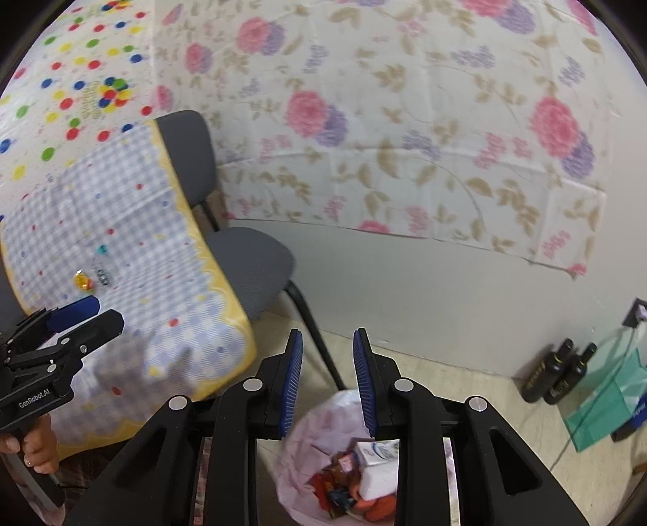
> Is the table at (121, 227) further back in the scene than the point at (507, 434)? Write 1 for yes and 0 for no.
1
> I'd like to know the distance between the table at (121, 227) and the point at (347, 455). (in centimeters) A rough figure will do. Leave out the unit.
72
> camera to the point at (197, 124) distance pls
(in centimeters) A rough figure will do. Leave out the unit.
49
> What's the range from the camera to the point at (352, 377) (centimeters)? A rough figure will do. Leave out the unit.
70
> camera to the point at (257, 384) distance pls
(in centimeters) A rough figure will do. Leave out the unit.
8
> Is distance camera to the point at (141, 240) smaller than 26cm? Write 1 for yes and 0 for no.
0
